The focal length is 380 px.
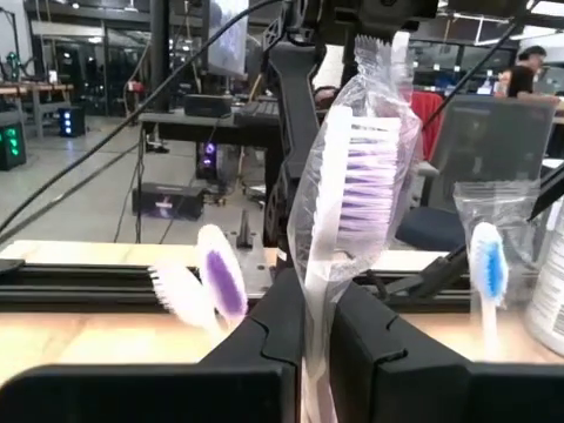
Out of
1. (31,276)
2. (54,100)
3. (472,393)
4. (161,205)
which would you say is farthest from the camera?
(54,100)

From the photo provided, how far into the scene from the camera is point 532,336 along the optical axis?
0.420m

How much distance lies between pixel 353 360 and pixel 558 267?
421 millimetres

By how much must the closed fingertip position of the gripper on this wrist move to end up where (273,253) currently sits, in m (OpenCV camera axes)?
(-0.019, 0.035, 0.397)

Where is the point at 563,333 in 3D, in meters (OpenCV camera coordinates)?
(0.283, 0.123, 0.386)

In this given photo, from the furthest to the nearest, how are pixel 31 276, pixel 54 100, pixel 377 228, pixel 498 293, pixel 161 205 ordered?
pixel 54 100
pixel 161 205
pixel 31 276
pixel 498 293
pixel 377 228

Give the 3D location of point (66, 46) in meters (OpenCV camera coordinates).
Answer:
(-2.750, -2.104, 4.744)

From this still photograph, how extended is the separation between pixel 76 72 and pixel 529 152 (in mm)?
5143

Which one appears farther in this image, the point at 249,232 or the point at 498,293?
the point at 249,232

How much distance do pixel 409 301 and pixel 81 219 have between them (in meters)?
2.964

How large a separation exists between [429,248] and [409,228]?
0.125m

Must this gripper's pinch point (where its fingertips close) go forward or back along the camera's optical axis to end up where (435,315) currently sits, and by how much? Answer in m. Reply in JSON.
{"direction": "forward", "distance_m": 0.335}

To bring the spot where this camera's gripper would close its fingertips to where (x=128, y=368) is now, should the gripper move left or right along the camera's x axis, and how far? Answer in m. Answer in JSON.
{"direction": "left", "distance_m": 0.021}

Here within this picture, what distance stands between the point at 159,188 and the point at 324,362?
3050mm

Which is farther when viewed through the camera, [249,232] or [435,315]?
[249,232]

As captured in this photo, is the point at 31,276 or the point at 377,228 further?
the point at 31,276

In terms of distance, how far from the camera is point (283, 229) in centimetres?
42.1

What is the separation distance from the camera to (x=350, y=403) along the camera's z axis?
7.3 cm

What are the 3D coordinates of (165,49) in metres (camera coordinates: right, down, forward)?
(-0.313, -0.431, 1.007)

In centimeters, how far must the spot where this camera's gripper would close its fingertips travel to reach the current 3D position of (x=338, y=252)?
2.7

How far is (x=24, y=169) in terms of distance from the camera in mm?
3994

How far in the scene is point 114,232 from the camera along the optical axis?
2687 millimetres

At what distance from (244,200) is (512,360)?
127.17 inches

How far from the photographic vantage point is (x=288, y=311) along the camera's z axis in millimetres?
77

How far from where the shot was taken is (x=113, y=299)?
0.388 metres

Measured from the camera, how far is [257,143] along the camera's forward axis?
0.938 m

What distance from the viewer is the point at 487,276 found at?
15.9 centimetres
